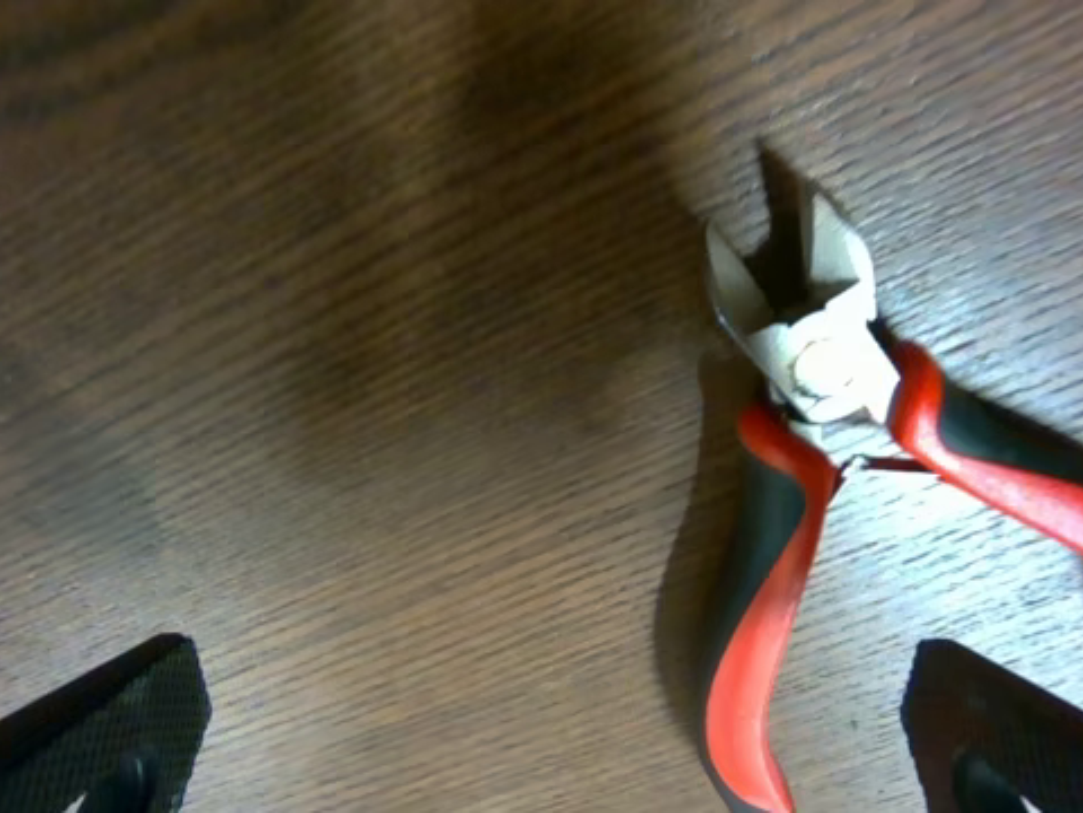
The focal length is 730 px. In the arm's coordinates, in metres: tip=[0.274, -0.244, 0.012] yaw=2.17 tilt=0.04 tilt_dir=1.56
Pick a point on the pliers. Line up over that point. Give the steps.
Pliers: pixel (835, 376)
Going straight down, the gripper lands at: (540, 565)
Offset right in the image ≈ 0.036 m
Offset up in the image ≈ 0.037 m
Image right, in the arm's axes = (cos(yaw), sin(yaw)) = (cos(2.17), sin(2.17)) = (-0.564, 0.826)
Image up, in the arm's axes = (-sin(yaw), cos(yaw)) = (-0.826, -0.564)
Move = offset right × image right + offset up × image up = 0.036 × (-0.564, 0.826) + 0.037 × (-0.826, -0.564) = (-0.051, 0.009) m
Target = tip + move = (0.274, -0.244) + (-0.051, 0.009) = (0.223, -0.235) m
Length of the move = √((-0.051)² + 0.009²) = 0.052 m
Lined up before moving (within 0.02 m)? 0.052 ≥ 0.02, so no
